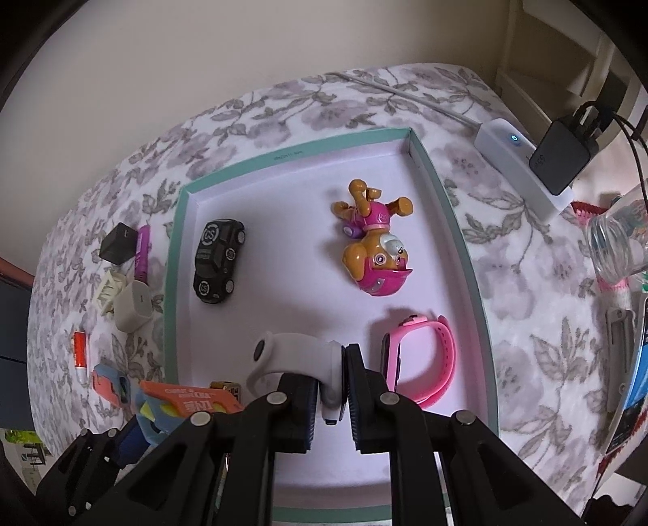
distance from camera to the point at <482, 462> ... 0.045 m
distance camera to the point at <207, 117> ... 0.295 m
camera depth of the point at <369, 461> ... 0.143 m
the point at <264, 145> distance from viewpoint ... 0.244 m
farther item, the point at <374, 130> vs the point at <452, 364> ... The point at <374, 130>
